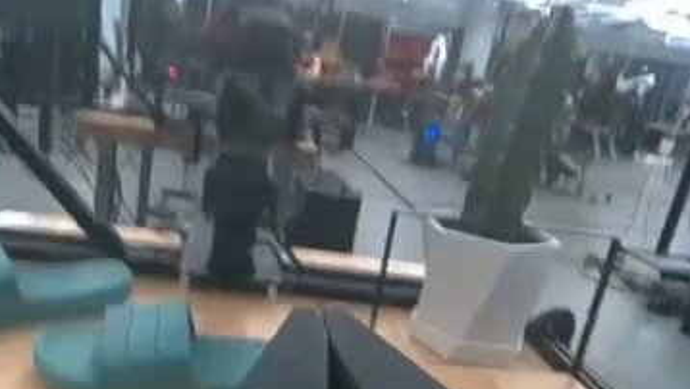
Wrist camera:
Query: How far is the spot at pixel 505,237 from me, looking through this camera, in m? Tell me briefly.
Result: The camera sees the spot at pixel 505,237 at a depth of 0.69 meters.
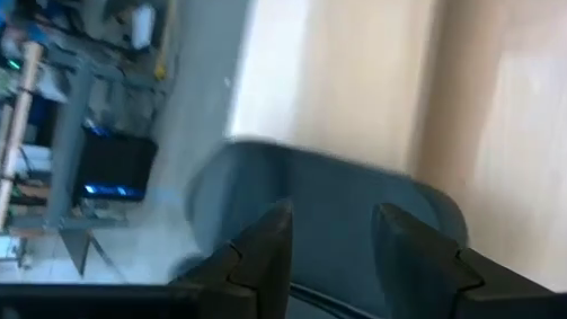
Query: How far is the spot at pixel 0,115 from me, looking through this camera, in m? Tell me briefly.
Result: The camera sees the spot at pixel 0,115 at a depth of 2.84 meters.
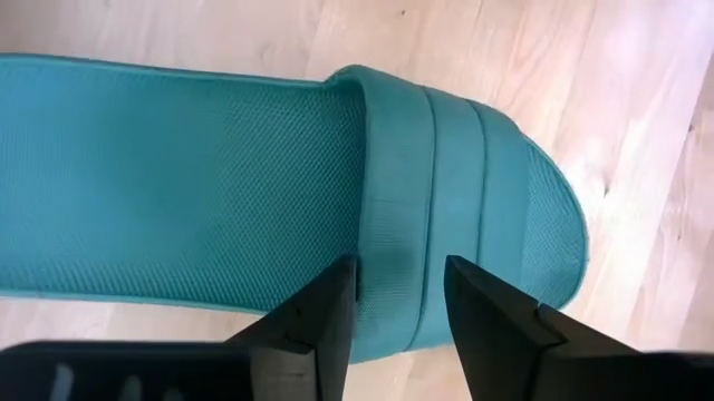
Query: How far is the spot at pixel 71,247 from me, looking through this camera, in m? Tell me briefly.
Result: The camera sees the spot at pixel 71,247 at a depth of 0.12 meters.
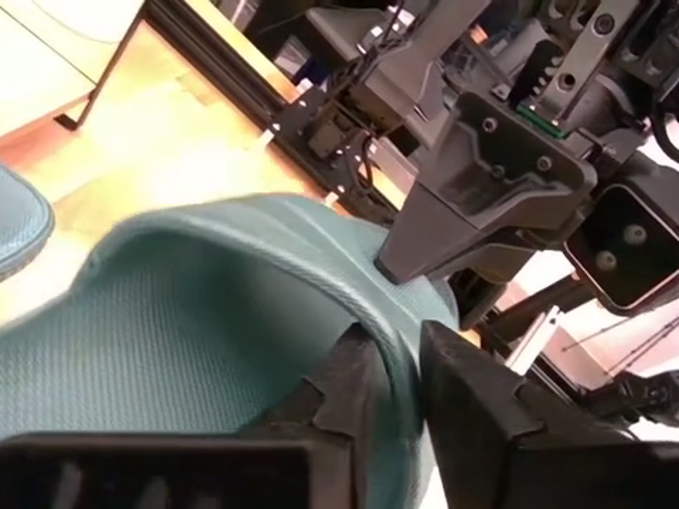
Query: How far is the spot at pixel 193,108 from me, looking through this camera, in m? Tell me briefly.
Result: The camera sees the spot at pixel 193,108 at a depth of 0.49 meters.
